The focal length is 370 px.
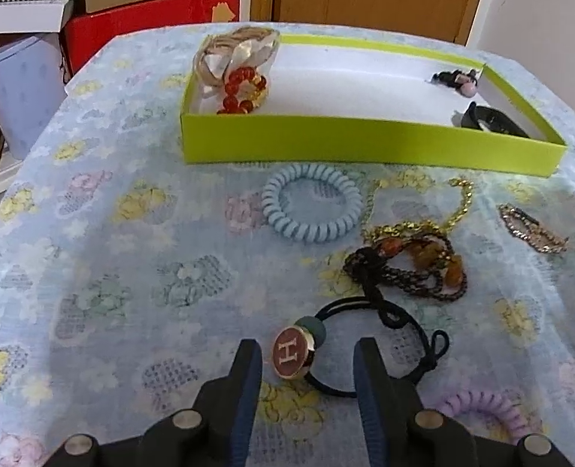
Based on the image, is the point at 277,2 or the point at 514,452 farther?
the point at 277,2

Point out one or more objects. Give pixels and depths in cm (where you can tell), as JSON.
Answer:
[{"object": "gold chain", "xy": [468, 197]}, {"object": "purple coil tie", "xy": [484, 408]}, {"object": "light-blue coil tie", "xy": [311, 208]}, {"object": "rose-gold bracelet", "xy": [532, 229]}, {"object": "dark bead bracelet", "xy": [406, 264]}, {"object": "lime-green tray", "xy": [371, 139], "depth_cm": 21.2}]

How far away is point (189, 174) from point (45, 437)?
0.157 meters

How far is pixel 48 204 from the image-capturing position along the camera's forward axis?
187 millimetres

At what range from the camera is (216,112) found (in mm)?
226

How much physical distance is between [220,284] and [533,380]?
0.498 ft

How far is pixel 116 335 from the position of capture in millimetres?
138

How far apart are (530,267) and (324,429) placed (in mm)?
149

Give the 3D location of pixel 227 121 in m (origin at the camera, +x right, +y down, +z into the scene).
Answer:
(-0.033, -0.062, 0.195)

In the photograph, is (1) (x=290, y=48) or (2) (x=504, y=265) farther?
(1) (x=290, y=48)

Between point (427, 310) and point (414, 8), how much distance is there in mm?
1277

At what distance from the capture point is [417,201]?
0.205m

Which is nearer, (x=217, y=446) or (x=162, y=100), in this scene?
(x=217, y=446)

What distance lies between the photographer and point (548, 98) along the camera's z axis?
38.2cm

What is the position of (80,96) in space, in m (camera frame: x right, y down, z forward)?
(-0.187, -0.126, 0.279)

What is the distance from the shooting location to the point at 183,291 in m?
0.155

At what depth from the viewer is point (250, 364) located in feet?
0.331

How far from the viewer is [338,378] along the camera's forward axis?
133 mm
